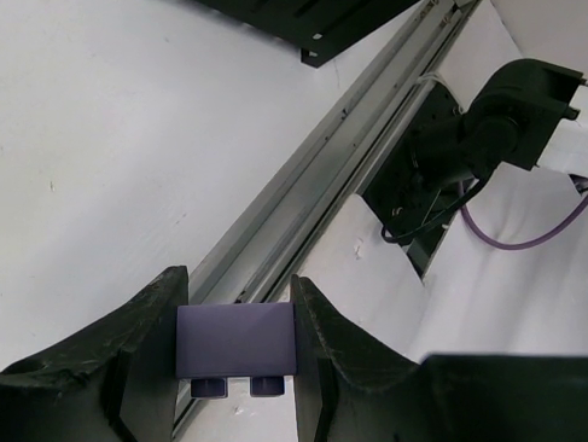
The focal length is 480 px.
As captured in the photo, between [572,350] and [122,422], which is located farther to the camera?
[572,350]

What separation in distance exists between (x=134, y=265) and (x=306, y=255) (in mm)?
153

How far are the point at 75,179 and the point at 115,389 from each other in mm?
260

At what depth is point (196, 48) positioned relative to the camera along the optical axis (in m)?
0.374

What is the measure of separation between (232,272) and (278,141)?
0.396 ft

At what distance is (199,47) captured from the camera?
376 millimetres

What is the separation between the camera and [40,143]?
0.291 meters

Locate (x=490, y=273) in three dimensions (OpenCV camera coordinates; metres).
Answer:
(0.230, 0.062, 0.573)

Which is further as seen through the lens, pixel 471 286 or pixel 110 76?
pixel 471 286

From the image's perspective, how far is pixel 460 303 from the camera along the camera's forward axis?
20.88 inches

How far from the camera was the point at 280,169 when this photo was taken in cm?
40.9

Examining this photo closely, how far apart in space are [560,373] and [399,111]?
1.741ft

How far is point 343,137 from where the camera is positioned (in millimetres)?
483

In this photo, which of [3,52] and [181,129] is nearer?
[3,52]

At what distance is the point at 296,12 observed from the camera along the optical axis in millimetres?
373

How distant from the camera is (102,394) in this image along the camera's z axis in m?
0.068

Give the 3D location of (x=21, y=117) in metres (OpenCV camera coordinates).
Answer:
(-0.172, -0.065, 0.287)

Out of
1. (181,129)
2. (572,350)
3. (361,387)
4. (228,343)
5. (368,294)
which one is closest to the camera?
(361,387)

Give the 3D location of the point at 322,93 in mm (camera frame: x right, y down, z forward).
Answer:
(27, -120, 453)

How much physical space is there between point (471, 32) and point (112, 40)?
47.0 cm

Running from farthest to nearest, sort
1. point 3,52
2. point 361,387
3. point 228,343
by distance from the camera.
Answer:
1. point 3,52
2. point 228,343
3. point 361,387

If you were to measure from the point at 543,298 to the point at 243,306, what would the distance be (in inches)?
24.15

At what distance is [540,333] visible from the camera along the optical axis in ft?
2.026
